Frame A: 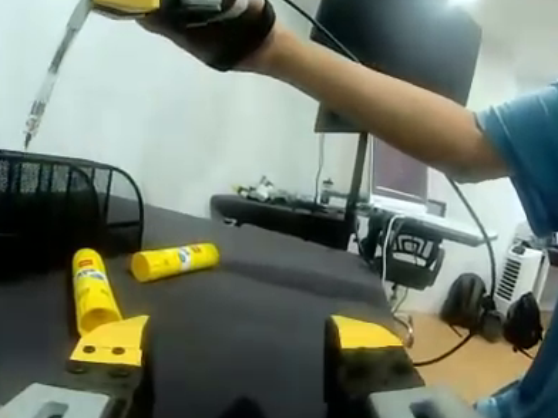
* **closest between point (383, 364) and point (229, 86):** Point (383, 364)
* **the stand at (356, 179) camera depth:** 43.0 inches
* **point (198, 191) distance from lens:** 49.6 inches
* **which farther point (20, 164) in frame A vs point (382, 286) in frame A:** Point (382, 286) in frame A
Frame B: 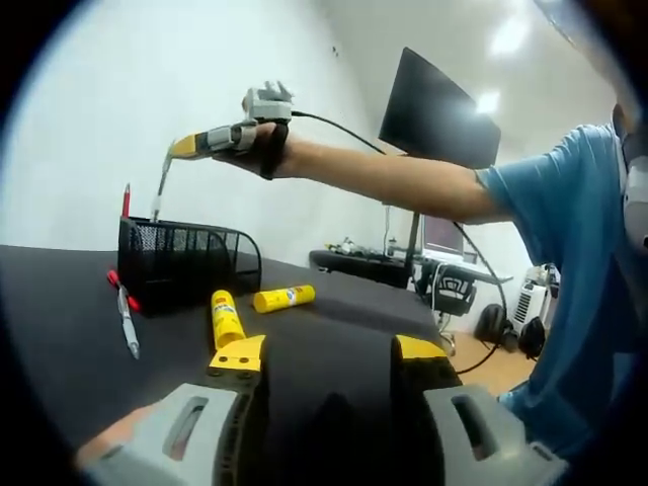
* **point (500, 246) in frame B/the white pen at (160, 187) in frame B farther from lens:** Point (500, 246) in frame B
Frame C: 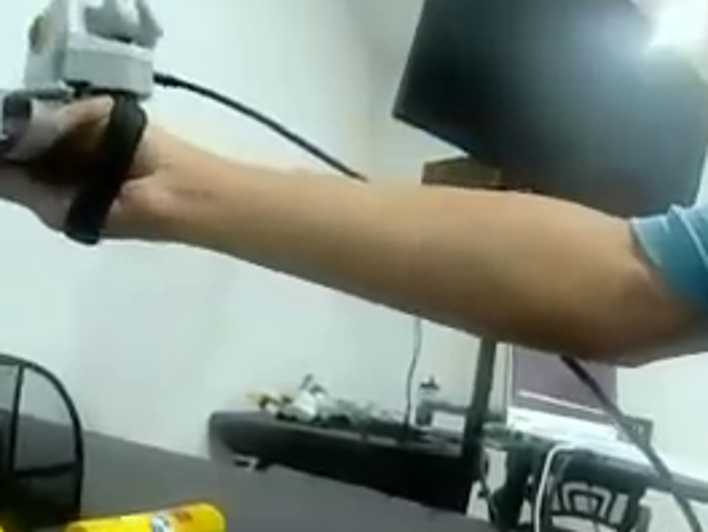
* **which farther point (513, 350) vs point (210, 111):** Point (210, 111)
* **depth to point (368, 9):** 96.4 inches
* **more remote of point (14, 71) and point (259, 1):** Point (259, 1)
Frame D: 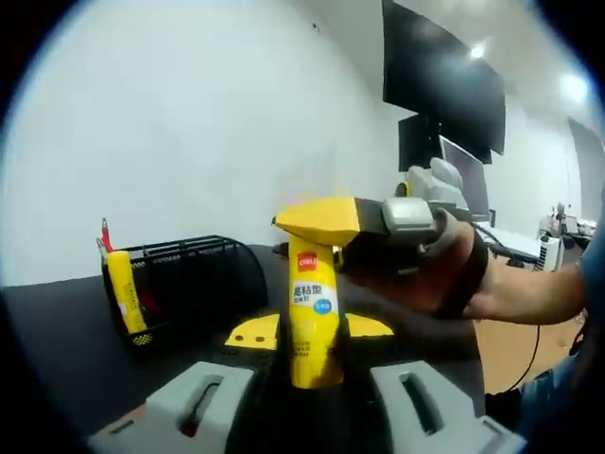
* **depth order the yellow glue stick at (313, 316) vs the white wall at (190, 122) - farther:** The white wall
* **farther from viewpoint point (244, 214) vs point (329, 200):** Point (244, 214)
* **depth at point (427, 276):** 5.8 inches
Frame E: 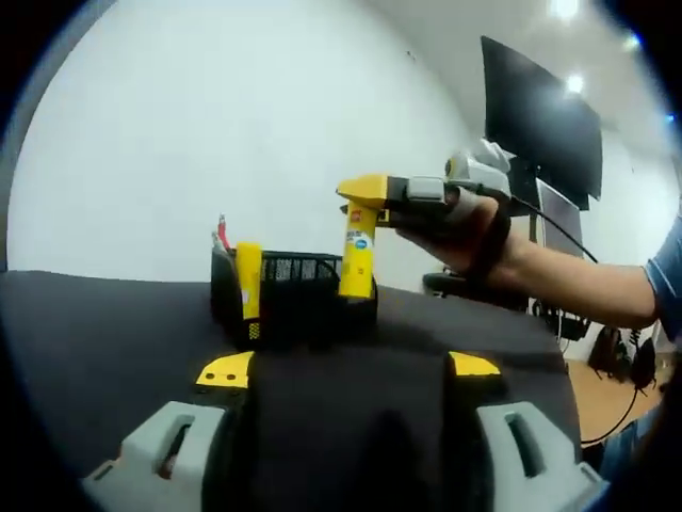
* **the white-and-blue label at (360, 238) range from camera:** 8.3 inches
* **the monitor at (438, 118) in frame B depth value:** 22.0 inches
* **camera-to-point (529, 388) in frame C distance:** 24.8 inches
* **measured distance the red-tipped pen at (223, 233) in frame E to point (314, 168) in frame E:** 20.1 inches
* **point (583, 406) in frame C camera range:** 29.0 inches
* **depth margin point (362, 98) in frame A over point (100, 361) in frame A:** 9.0 inches
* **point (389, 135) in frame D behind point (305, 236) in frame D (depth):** 76.2 inches
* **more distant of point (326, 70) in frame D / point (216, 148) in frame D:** Point (326, 70) in frame D
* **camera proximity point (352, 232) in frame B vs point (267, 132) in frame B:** Point (267, 132) in frame B
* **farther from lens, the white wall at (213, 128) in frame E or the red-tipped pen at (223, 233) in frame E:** The white wall
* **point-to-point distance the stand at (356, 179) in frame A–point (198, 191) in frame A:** 25.8 inches
